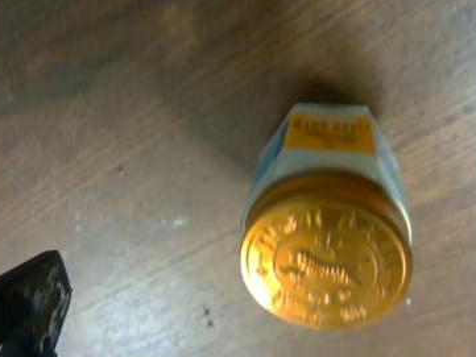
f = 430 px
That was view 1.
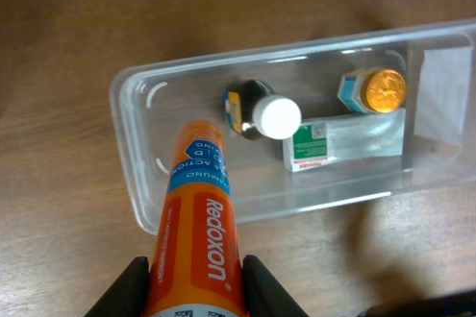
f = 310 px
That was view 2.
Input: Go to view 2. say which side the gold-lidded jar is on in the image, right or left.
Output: right
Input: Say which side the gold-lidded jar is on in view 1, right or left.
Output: right
